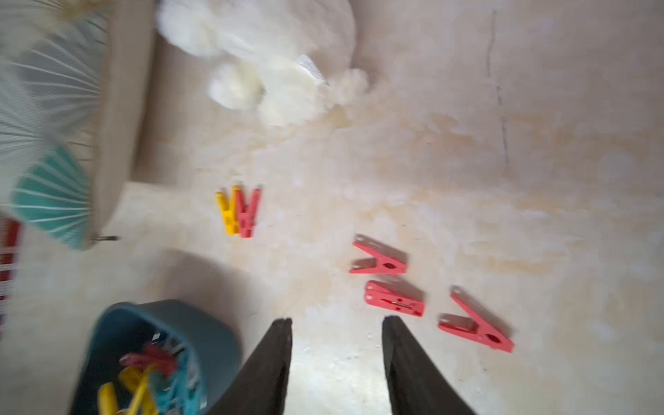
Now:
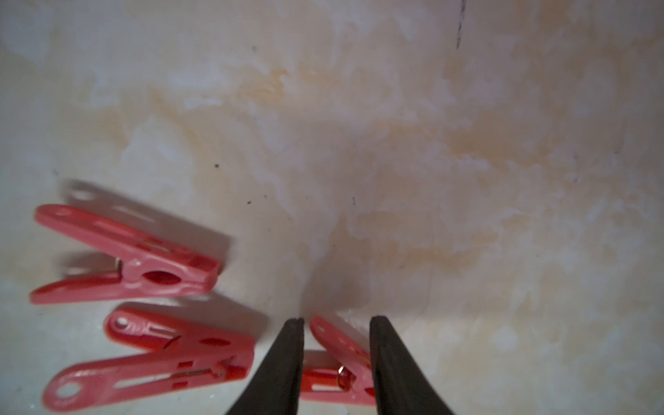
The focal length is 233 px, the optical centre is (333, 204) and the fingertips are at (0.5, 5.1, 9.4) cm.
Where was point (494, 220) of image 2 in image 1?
[558, 243]
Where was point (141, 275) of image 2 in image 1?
[382, 264]
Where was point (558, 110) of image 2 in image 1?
[589, 177]
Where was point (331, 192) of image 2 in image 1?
[453, 233]
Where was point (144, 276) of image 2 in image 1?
[383, 265]
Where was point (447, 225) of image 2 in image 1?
[524, 247]
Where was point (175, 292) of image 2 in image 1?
[393, 271]
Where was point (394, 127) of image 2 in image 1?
[481, 201]
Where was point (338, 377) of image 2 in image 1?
[469, 324]
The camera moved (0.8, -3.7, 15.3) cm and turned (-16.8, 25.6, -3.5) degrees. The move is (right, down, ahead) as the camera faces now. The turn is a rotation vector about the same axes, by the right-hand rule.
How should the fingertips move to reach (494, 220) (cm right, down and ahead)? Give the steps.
Same point in image 1: (558, 243)
Lens distortion: small
With the camera's turn undone = (558, 243) rotated by (16.8, -25.6, 3.5) degrees = (409, 180)
Disparity in x = 409 − 494 = -85 px
Pixels from centre = 409 − 333 = 76 px
Depth = (focal length × move right − pixels from centre × move ahead) ÷ disparity = (233 × 0.8 − 76 × 15.3) ÷ (-85) = (186.4 − 1162.8) ÷ (-85) = -976.4 ÷ (-85) = 11.5 cm
Right of the camera = (x − centre x) × depth ÷ focal length = (494 − 333) × 11.5 ÷ 233 = 7.9 cm
Down from the camera = (y − centre y) × depth ÷ focal length = (220 − 204) × 11.5 ÷ 233 = 0.8 cm
From the fingertips = (right, down, depth) − fingertips = (7.9, 0.8, 11.5) − (0.5, 5.1, 9.4) = (7.4, -4.3, 2.1) cm
Between the fingers? no
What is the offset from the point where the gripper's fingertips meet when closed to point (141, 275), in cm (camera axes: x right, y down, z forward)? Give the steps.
Same point in image 1: (382, 264)
Lens distortion: small
With the camera's turn undone = (382, 264) rotated by (16.8, -25.6, 3.5) degrees = (274, 193)
Disparity in x = 274 − 141 = 133 px
Pixels from centre = 274 − 333 = -59 px
Depth = (focal length × move right − pixels from centre × move ahead) ÷ disparity = (233 × 0.8 − (-59) × 15.3) ÷ 133 = (186.4 − (-902.7)) ÷ 133 = 1089.1 ÷ 133 = 8.2 cm
Right of the camera ≈ -6.8 cm
Down from the camera ≈ 2.3 cm
From the fingertips = (right, down, depth) − fingertips = (-6.8, 2.3, 8.2) − (0.5, 5.1, 9.4) = (-7.3, -2.8, -1.2) cm
Between the fingers? no
